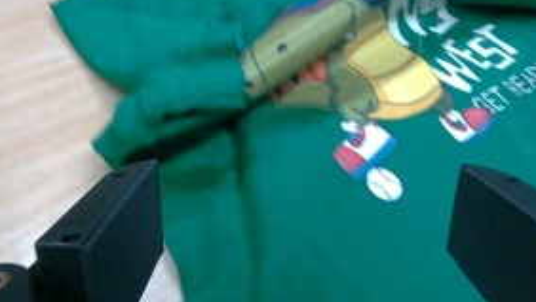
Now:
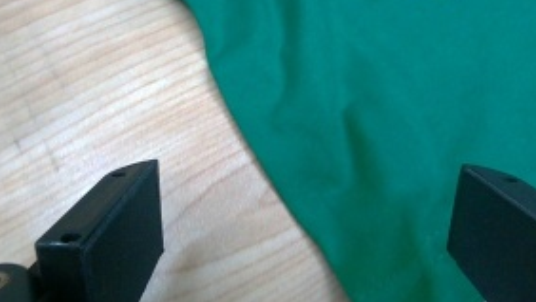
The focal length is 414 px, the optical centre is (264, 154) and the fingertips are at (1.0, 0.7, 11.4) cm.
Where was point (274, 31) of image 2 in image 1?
[241, 259]
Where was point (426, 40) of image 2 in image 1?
[376, 257]
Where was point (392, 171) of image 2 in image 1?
out of view
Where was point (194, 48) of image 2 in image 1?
[171, 281]
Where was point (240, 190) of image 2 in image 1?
out of view
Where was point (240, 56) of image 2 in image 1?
[211, 290]
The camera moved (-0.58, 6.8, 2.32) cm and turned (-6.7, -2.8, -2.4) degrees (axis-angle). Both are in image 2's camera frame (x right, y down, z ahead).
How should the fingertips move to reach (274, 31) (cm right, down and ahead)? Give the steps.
Match in image 1: (241, 259)
Lens distortion: small
Corrected for the turn = (241, 259) rotated by (6.7, 2.8, 2.4) degrees = (258, 208)
Parallax in y = 208 - 31 = 177 px
Pixels from centre = 208 - 154 = 54 px
Depth = (focal length · move down - pixels from centre · move ahead) / parallax = (414 · 6.8 - 54 · 2.32) / 177 = (2815.2 - 125.28) / 177 = 2689.92 / 177 = 15.2 cm
Right of the camera = (x - centre x) · depth / focal length = (274 - 264) · 15.2 / 414 = 0.4 cm
Down from the camera = (y - centre y) · depth / focal length = (31 - 154) · 15.2 / 414 = -4.5 cm
Offset = (right, down, depth) - fingertips = (0.4, -4.5, 15.2) - (1.0, 0.7, 11.4) = (-0.6, -5.2, 3.8) cm
Would the fingertips close on that exact spot? no
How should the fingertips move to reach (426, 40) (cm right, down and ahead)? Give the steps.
Match in image 1: (376, 257)
Lens distortion: small
Corrected for the turn = (376, 257) rotated by (6.7, 2.8, 2.4) degrees = (392, 213)
Parallax in y = 213 - 40 = 173 px
Pixels from centre = 213 - 154 = 59 px
Depth = (focal length · move down - pixels from centre · move ahead) / parallax = (414 · 6.8 - 59 · 2.32) / 173 = (2815.2 - 136.88) / 173 = 2678.32 / 173 = 15.5 cm
Right of the camera = (x - centre x) · depth / focal length = (426 - 264) · 15.5 / 414 = 6.1 cm
Down from the camera = (y - centre y) · depth / focal length = (40 - 154) · 15.5 / 414 = -4.3 cm
Offset = (right, down, depth) - fingertips = (6.1, -4.3, 15.5) - (1.0, 0.7, 11.4) = (5.1, -5.0, 4.1) cm
Would the fingertips close on that exact spot? no
